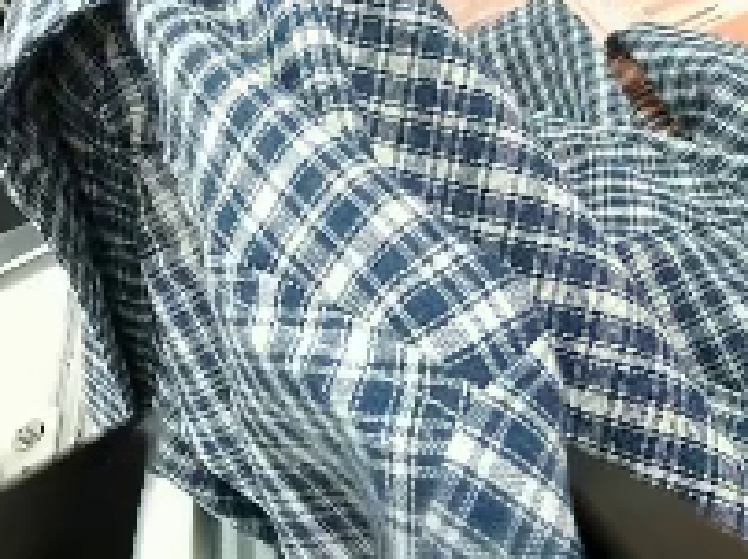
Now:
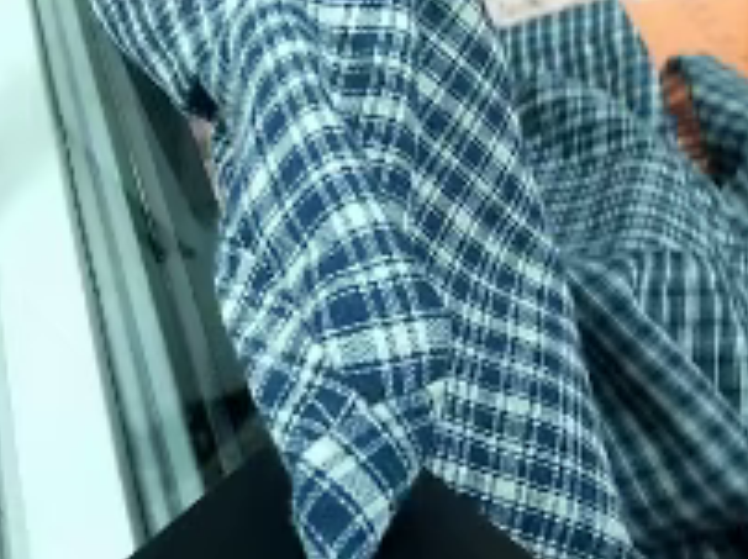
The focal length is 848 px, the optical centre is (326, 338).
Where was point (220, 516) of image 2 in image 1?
on the gripper
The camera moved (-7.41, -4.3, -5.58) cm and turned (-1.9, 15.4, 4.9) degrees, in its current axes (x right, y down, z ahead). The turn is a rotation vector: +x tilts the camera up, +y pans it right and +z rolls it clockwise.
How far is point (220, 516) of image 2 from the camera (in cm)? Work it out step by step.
In image 1: it moves with the camera, so can't triangulate
Depth by eye ≈ 10.8 cm
